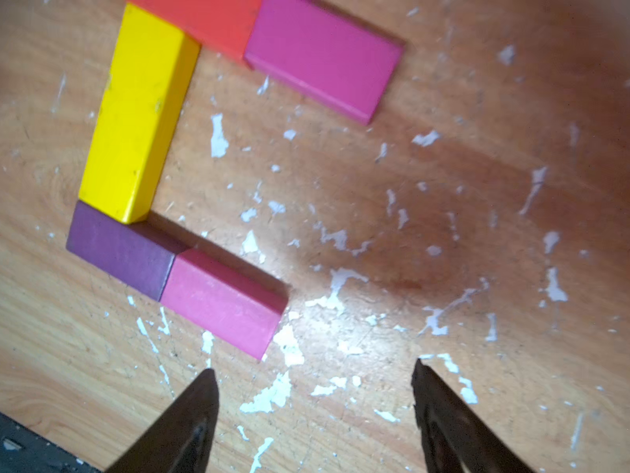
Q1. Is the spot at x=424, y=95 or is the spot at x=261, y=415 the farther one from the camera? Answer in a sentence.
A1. The spot at x=261, y=415 is more distant.

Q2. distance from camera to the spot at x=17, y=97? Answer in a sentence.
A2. It's 150 mm away.

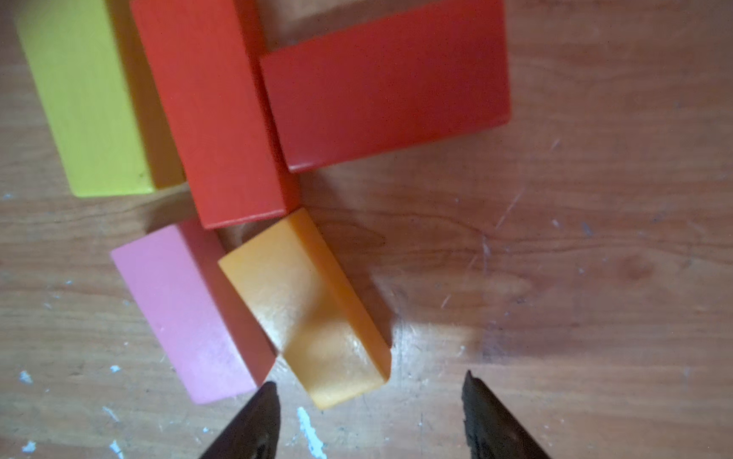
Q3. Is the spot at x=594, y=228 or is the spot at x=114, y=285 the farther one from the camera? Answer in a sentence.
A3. The spot at x=114, y=285 is more distant.

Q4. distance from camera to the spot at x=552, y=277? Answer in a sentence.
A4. It's 97 mm away.

